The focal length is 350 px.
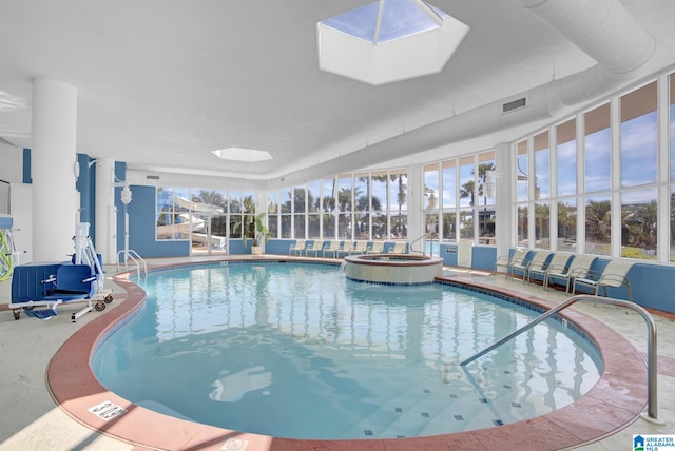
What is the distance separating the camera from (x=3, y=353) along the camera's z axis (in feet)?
11.7

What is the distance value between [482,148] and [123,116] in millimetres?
10257

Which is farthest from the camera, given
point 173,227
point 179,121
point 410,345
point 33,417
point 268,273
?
point 173,227

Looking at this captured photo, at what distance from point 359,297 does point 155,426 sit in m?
5.73

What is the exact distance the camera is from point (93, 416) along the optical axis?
2357 millimetres

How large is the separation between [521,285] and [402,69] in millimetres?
5871

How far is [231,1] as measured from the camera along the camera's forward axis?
4.00 m

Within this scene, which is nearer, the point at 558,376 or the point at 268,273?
the point at 558,376

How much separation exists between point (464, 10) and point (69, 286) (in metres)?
6.48

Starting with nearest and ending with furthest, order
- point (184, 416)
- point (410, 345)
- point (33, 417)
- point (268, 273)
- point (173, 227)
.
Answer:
point (33, 417) < point (184, 416) < point (410, 345) < point (268, 273) < point (173, 227)

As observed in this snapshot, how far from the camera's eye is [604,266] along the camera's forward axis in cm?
710

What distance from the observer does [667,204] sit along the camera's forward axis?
5941mm

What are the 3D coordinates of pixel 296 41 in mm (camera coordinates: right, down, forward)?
(-557, -2526, 4871)

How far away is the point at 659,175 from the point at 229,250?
15.9 meters

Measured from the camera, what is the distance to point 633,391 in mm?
2820

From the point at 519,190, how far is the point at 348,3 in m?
8.53

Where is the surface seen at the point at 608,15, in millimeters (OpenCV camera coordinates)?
(2486, -1934, 3262)

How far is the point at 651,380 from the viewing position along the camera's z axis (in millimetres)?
2395

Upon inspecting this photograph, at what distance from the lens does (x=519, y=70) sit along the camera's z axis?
572 centimetres

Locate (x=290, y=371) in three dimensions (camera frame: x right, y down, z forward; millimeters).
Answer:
(-501, 1558, 3785)

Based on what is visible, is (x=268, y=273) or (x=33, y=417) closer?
(x=33, y=417)

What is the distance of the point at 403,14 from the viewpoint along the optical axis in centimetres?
591

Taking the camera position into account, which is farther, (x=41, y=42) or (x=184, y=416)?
(x=41, y=42)
